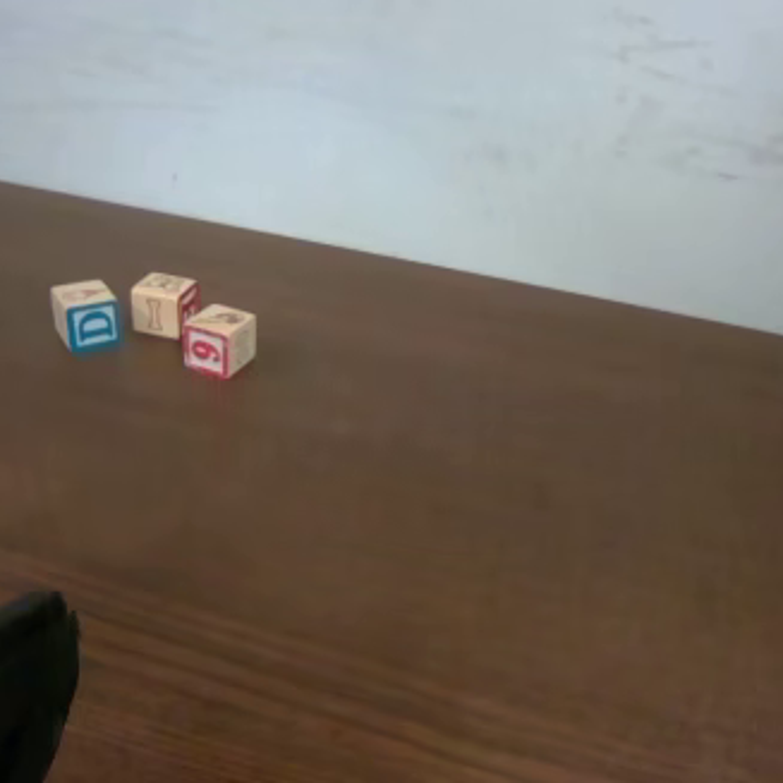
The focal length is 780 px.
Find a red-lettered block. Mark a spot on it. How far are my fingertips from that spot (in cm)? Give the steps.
Where the fingertips would meet: pixel (441, 635), depth ≈ 9.5 cm
Red-lettered block: pixel (219, 338), depth ≈ 44.6 cm
Ahead = object depth − fingertip depth = 44.6 − 9.5 = 35.1 cm
Right of the fingertips ≈ -12.8 cm
Down from the fingertips ≈ -4.1 cm
Straight-line distance = √(ahead² + right² + down²) = √(35.1² + (-12.8)² + (-4.1)²) = 37.6 cm
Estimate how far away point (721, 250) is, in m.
0.597
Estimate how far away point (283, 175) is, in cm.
63.7
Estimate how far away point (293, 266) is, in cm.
60.7
